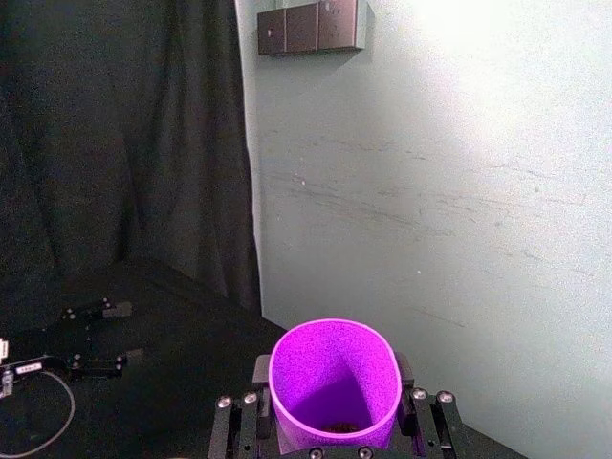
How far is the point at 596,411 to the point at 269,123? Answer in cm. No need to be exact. 88 cm
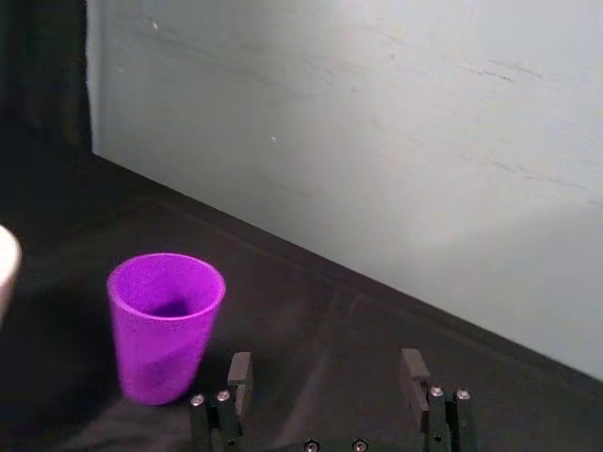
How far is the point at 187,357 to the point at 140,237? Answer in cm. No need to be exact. 21 cm
